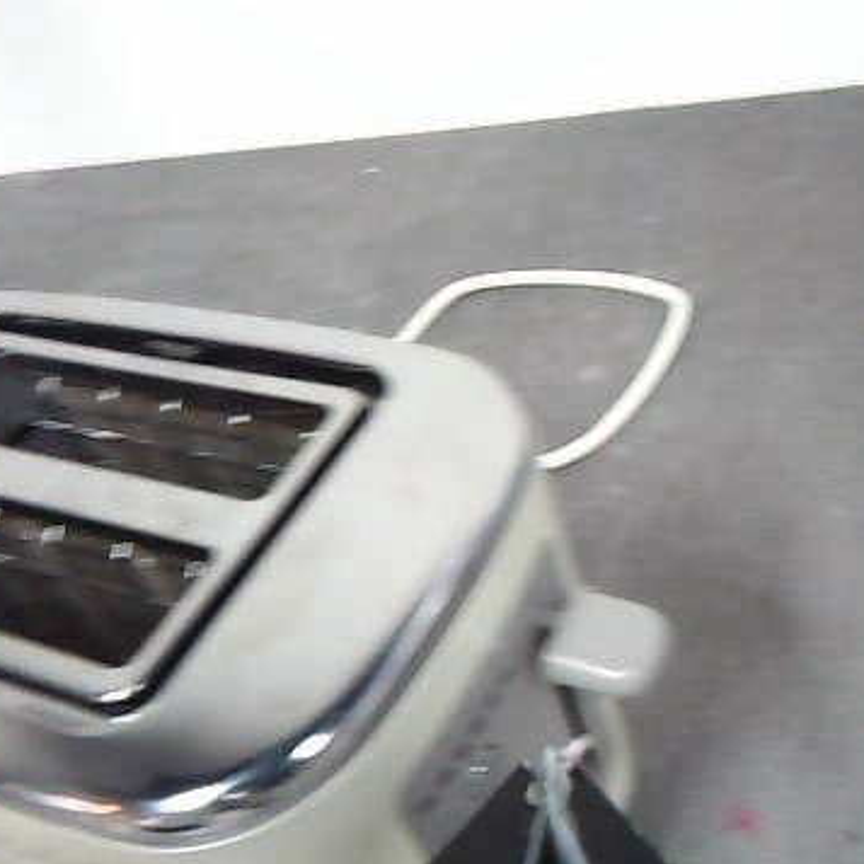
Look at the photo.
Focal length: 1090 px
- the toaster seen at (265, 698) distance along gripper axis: 8 cm.
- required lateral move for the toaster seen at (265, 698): Left.
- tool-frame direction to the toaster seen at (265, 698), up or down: Down.
